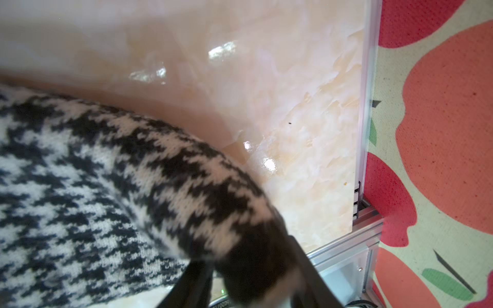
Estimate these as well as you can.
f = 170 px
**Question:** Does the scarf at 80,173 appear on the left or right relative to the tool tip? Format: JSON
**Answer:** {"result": "left"}

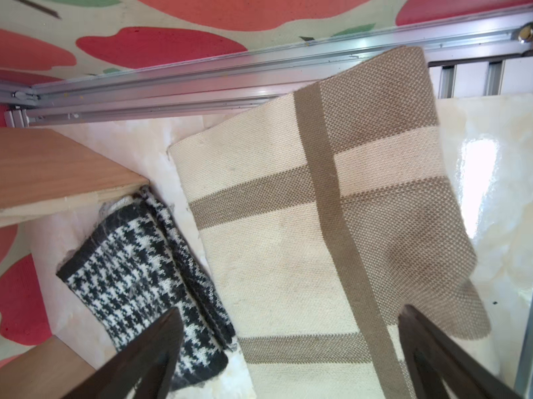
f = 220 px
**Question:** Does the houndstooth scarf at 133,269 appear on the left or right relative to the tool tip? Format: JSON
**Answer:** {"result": "left"}

